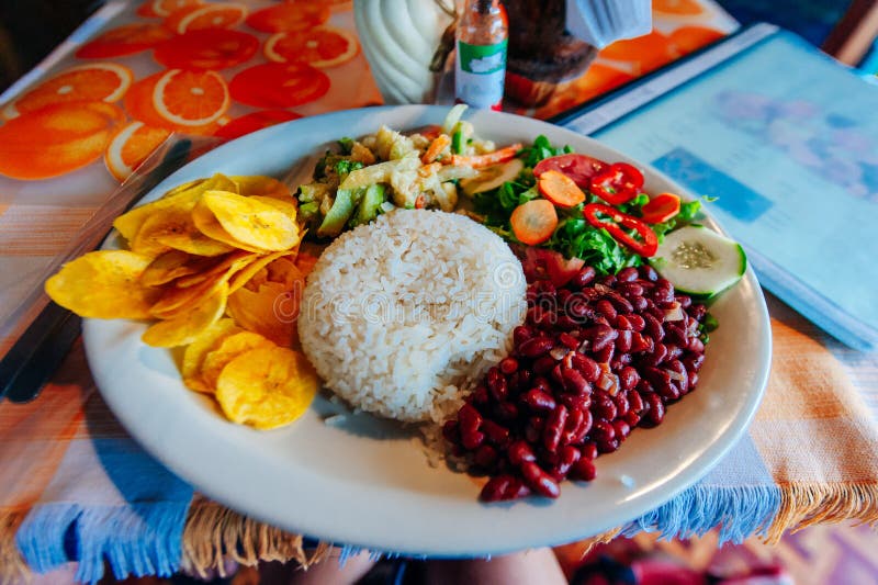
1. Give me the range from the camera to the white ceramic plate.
9.8 in
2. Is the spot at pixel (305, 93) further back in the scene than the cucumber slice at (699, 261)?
yes
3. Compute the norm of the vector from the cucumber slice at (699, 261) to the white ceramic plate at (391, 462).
7.1 in
